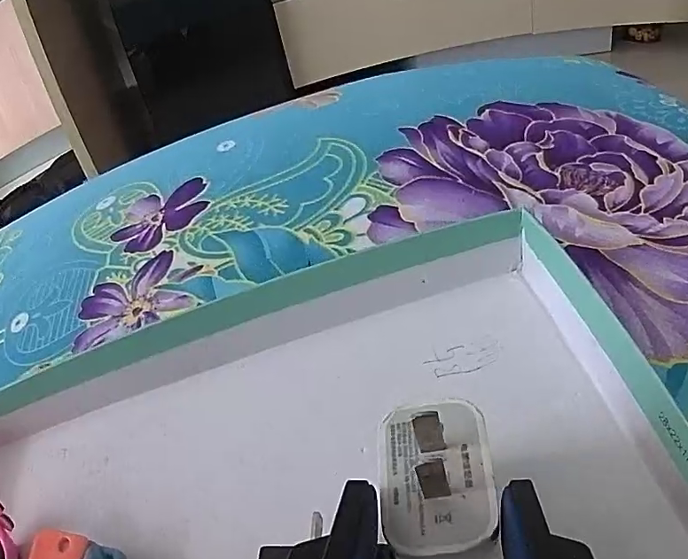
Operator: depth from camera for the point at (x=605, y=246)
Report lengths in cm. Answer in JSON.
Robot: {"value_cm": 21.9}
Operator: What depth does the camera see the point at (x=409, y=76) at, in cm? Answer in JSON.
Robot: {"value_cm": 38.2}
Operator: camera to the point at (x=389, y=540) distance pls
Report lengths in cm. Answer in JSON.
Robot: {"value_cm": 10.7}
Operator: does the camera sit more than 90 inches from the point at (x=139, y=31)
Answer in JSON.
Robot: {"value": false}
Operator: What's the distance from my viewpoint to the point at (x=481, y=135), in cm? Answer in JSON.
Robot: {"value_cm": 30.3}
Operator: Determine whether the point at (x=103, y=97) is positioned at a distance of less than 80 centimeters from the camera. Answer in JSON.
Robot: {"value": false}
